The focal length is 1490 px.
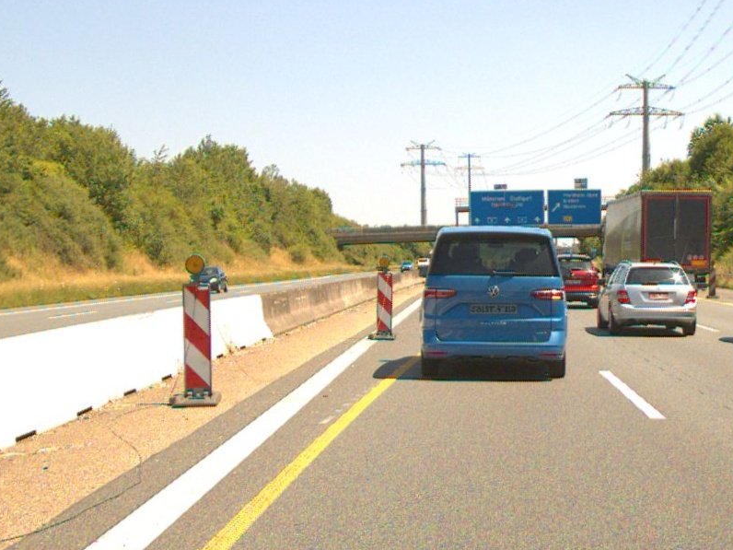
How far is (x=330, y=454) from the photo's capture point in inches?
452

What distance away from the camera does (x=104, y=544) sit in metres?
8.06

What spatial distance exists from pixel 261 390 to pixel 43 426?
377 cm

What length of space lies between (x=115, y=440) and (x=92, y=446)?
404 millimetres

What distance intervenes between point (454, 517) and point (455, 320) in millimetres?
9583

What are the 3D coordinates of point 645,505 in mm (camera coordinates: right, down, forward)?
(1722, 1354, 9069)

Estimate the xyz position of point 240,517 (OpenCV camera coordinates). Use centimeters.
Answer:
(-72, 134, 879)

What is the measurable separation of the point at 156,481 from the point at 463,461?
237 centimetres

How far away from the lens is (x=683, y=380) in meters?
18.4

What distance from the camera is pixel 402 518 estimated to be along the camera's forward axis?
873 centimetres

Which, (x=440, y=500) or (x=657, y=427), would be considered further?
(x=657, y=427)

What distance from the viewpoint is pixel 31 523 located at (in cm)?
875

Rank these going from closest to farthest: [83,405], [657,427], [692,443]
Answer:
[692,443]
[657,427]
[83,405]

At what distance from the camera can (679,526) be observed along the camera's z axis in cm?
836

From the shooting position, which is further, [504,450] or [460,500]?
[504,450]

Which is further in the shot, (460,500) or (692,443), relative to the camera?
(692,443)

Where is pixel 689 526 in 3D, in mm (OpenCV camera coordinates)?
(1845, 1377, 8411)

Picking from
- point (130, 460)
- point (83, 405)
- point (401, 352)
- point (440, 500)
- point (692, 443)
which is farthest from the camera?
point (401, 352)

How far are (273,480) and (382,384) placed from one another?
24.4 feet

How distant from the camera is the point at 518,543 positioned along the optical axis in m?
7.92

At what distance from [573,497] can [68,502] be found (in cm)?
316

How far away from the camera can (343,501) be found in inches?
369

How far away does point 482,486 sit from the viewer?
9.91 metres
